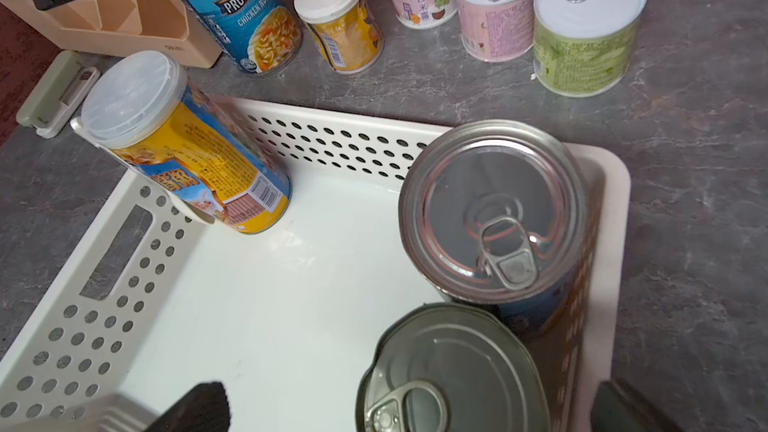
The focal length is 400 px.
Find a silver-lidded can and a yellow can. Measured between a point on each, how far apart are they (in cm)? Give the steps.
Silver-lidded can: at (451, 406), depth: about 15.2 cm
Yellow can: at (330, 2), depth: about 35.2 cm
Difference across the image: about 24.3 cm
Depth difference = 35.2 - 15.2 = 20.0 cm
Straight-line distance = sqrt(difference across the image^2 + depth difference^2) = sqrt(24.3^2 + 20.0^2) = 31.5 cm
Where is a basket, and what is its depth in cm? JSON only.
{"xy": [267, 311], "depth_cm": 30.9}
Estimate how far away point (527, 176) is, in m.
0.184
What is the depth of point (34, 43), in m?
0.597
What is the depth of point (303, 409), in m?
0.269
